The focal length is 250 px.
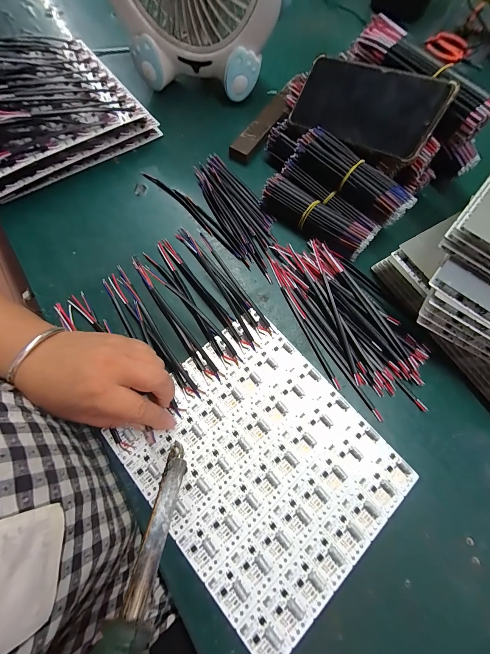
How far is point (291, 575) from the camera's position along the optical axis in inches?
8.43

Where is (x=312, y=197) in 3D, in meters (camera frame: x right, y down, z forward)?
(0.086, -0.166, 0.318)

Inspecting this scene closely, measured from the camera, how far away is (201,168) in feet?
1.153

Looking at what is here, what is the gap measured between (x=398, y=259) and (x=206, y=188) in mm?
263

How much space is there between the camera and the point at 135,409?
201 millimetres

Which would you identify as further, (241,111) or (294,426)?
(241,111)

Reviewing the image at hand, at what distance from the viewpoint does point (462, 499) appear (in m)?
0.238

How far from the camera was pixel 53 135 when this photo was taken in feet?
1.016

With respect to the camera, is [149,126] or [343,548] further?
[149,126]

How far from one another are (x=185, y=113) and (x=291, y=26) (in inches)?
12.39

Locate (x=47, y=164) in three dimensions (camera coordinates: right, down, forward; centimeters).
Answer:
(-25.4, -20.8, 32.0)

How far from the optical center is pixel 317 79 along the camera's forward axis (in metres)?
0.301

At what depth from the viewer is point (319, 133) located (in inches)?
11.60

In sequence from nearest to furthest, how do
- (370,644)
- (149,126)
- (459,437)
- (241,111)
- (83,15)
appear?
1. (370,644)
2. (459,437)
3. (149,126)
4. (241,111)
5. (83,15)

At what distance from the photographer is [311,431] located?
0.252m

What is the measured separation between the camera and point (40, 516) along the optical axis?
5.97 inches

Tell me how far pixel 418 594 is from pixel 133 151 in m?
0.599

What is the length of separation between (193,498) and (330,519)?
0.127 m

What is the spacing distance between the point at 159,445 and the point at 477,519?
0.308m

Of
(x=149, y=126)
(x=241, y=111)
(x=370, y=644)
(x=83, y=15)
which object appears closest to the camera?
(x=370, y=644)

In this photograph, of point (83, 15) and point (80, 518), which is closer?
point (80, 518)

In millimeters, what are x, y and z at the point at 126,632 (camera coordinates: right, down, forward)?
(-61, 158, 129)

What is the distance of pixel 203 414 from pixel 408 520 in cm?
21.4
